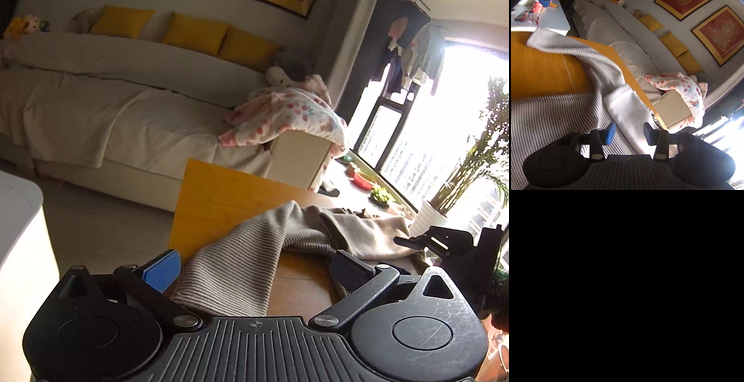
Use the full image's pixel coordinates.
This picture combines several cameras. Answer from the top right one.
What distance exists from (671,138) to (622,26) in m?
1.862

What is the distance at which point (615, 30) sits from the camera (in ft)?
3.484

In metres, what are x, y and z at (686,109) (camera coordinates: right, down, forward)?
(0.393, 0.068, 0.676)

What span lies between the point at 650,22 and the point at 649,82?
1.284m

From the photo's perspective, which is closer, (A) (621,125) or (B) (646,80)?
(A) (621,125)

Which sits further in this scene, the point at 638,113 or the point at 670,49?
the point at 670,49

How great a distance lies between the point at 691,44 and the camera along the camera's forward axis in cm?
124.0

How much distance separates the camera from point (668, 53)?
1310 mm

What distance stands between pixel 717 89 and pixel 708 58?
65.5 centimetres

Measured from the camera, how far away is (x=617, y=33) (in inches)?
40.30

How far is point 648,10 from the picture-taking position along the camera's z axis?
4.717 ft

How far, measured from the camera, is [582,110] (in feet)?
0.534

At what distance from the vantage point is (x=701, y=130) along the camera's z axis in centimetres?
124.2

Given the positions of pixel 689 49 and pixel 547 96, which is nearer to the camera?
pixel 547 96

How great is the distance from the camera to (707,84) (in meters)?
0.732

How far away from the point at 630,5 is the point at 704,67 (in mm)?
1788

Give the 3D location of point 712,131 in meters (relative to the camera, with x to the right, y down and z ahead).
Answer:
(2.891, 1.121, 2.856)

